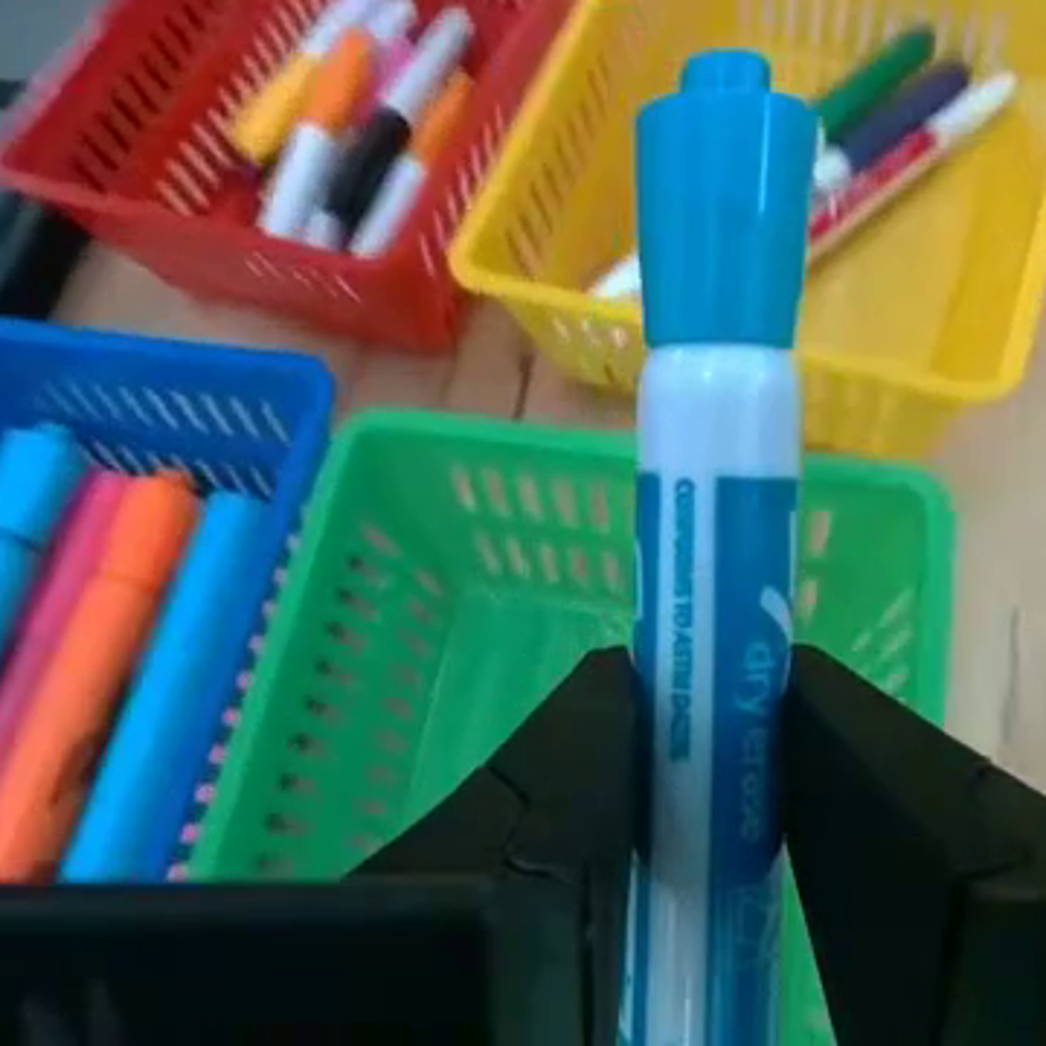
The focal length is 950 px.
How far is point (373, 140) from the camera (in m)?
0.26
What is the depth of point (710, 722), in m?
0.09
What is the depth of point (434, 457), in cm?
18.0
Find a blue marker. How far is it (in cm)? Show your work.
Position in the image: (713, 498)
Edges: (636, 546), (796, 549)
Size in the image = √((796 − 636)² + (549 − 546)²) = 160 px
Actual size ≈ 1.5 cm
Depth = focal length × actual size / size in the image = 950 × 1.5 / 160 = 8.9 cm
